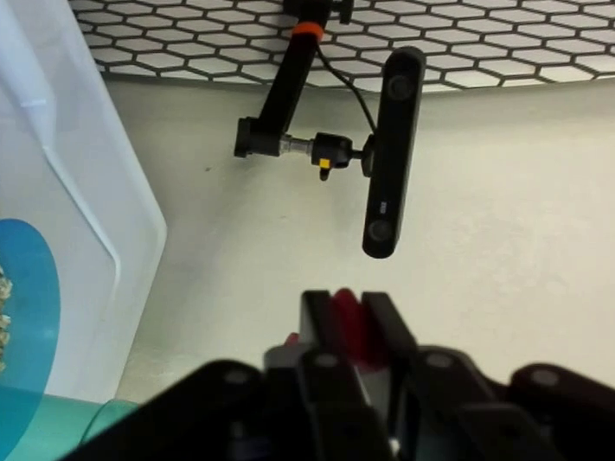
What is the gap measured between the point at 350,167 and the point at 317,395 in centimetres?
65.1

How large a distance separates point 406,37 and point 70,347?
51.3 centimetres

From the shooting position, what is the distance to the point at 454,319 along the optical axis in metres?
0.674

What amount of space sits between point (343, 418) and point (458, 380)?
0.032m

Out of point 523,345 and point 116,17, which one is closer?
point 523,345

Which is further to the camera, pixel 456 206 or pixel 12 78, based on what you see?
pixel 456 206

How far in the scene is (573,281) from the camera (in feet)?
2.278

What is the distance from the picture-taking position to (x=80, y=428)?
0.297 metres

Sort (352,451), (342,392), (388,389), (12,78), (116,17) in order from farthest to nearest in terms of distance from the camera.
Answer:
(116,17)
(12,78)
(388,389)
(342,392)
(352,451)

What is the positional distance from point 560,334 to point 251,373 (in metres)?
0.614

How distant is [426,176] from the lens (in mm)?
751

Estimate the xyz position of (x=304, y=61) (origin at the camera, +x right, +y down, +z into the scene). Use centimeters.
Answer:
(-0.5, -16.0, 61.7)

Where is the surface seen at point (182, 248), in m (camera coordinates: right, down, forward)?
(-0.141, 0.021, 0.706)

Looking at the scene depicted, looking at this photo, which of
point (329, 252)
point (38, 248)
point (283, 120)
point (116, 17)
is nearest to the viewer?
point (38, 248)

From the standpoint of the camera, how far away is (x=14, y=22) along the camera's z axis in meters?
0.324

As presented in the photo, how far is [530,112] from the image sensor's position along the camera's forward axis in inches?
30.95

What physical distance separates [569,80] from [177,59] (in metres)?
0.432

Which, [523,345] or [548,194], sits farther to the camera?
[548,194]

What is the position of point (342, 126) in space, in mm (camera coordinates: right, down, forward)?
(40, -123, 778)

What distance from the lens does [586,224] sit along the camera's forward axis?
0.723 m

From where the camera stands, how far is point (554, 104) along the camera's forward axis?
0.790m

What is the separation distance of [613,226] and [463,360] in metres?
0.658

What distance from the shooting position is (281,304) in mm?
678
